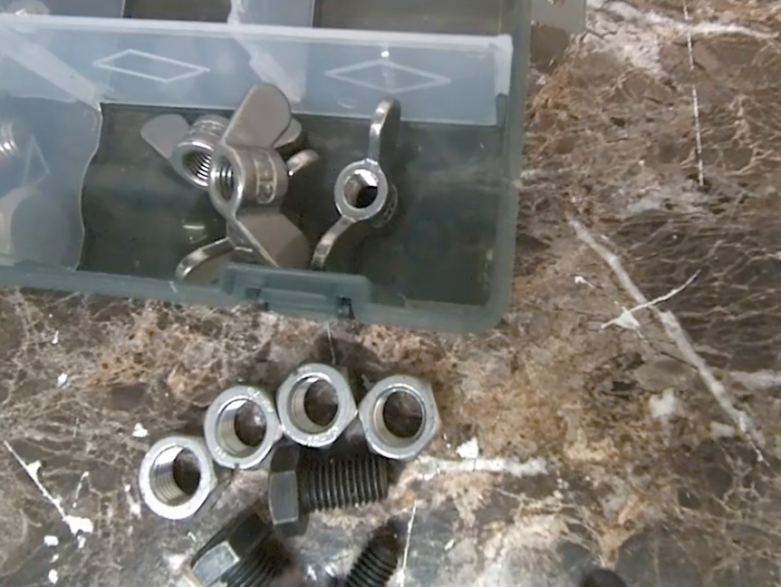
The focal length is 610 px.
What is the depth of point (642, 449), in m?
0.19
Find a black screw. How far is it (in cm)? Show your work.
Position in the image: (312, 484)
Opposite edges: (268, 485), (377, 501)
Span in pixels = sqrt((377 - 268)^2 + (501 - 485)^2) = 110 px
Physical span ≈ 3.2 cm
Distance from the camera = focal length * physical span / span in pixels = 610 * 3.2 / 110 = 17.7 cm
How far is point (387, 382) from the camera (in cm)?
18.6
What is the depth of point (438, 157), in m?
0.21
